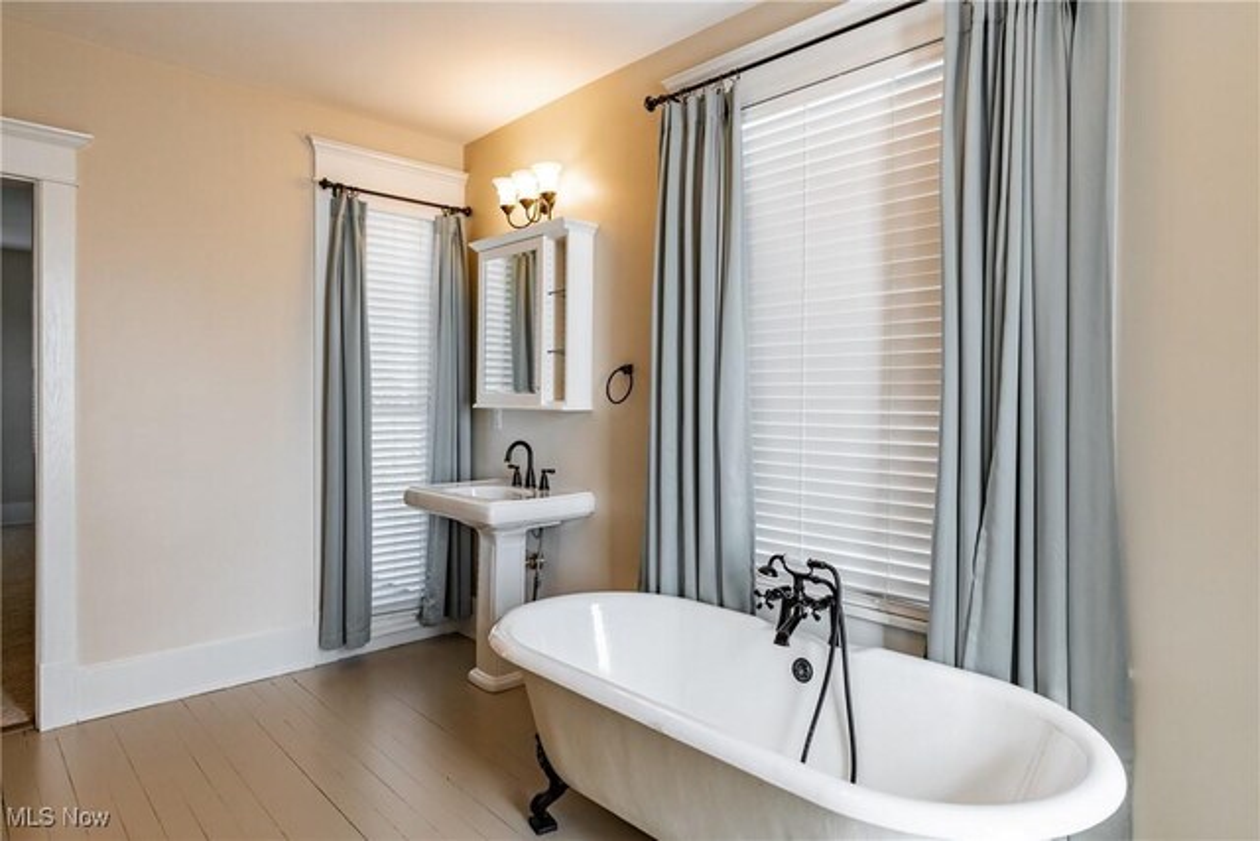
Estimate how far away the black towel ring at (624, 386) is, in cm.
335.6
